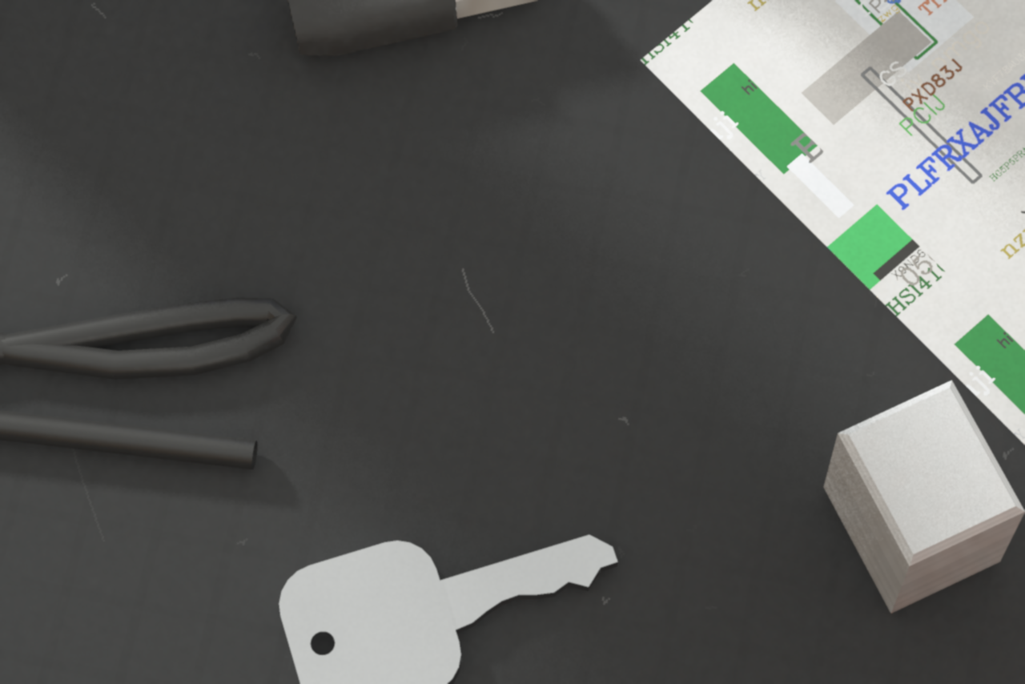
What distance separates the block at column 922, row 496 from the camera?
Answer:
0.458 m.
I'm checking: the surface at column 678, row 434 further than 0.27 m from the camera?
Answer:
Yes.
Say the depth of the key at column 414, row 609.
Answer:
0.482 m.
